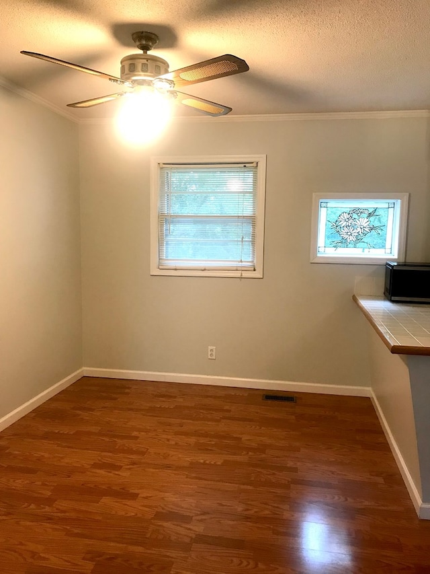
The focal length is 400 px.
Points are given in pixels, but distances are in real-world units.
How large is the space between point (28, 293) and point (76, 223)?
921 millimetres

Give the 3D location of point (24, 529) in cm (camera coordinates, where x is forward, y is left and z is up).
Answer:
(194, 91, -116)

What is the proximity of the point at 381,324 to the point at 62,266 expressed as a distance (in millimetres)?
2614

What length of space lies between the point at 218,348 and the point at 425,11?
2.79m

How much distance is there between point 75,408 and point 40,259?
1.23m

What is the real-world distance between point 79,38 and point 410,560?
9.69ft

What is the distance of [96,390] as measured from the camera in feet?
11.9

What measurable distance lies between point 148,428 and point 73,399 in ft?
2.85

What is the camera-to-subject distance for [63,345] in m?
3.60

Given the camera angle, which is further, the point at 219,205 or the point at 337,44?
the point at 219,205

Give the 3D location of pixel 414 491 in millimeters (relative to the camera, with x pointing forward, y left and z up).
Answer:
(2146, -1063, -1086)

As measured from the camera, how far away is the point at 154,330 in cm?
380

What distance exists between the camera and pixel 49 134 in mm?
3248

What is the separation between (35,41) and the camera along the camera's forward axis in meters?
2.13

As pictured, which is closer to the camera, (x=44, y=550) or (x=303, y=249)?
(x=44, y=550)

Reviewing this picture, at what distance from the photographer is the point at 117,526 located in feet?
6.45

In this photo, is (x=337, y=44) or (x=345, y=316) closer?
(x=337, y=44)

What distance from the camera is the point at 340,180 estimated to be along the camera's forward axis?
338 centimetres

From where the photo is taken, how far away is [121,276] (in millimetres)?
3787

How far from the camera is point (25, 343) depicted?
10.1 feet

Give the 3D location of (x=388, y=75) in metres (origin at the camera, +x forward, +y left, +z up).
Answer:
(2.49, -1.07, 1.30)
